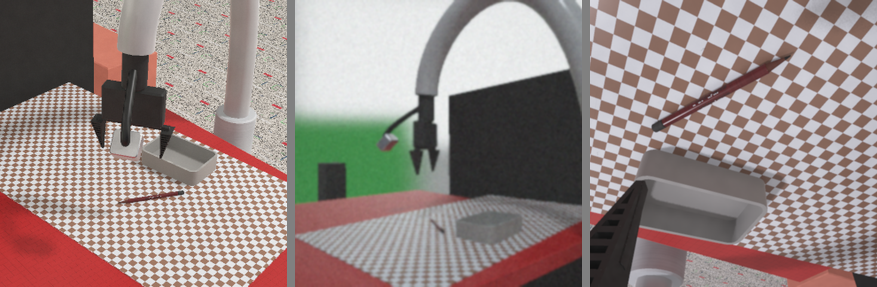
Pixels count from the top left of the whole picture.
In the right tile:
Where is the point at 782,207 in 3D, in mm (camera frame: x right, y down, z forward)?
(57, 74, 316)

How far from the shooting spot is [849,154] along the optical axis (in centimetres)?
25.5

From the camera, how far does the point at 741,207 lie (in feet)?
1.017

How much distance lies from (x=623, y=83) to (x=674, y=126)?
0.173 ft

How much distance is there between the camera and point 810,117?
22.5 cm

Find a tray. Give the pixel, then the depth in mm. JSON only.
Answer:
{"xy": [697, 206], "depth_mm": 308}

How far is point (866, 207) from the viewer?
0.317 m

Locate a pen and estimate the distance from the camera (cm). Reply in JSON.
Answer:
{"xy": [718, 94], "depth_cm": 20.1}

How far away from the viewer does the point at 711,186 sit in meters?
0.246

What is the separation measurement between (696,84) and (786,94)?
0.230 feet

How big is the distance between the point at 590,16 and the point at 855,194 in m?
0.294

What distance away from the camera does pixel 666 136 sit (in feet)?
0.784

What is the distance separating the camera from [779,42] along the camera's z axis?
0.181m

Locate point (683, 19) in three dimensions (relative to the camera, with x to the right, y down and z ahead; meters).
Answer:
(-0.032, -0.078, 0.171)

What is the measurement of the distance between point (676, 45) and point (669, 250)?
340mm

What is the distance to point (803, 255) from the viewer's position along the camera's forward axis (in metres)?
0.404
